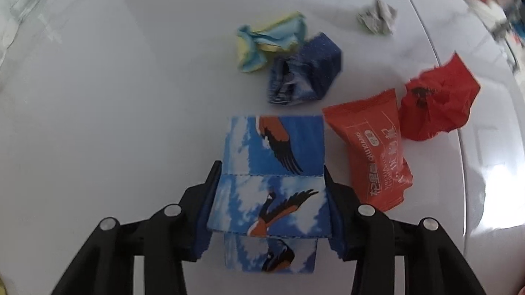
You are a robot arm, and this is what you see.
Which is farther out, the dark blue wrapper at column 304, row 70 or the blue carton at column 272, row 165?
dark blue wrapper
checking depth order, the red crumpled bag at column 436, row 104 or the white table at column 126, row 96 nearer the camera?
red crumpled bag
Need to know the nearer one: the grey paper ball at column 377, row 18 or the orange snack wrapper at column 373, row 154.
orange snack wrapper
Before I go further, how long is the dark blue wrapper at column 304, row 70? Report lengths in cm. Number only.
5.5
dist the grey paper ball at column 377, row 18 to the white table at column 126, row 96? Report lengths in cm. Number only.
22.6
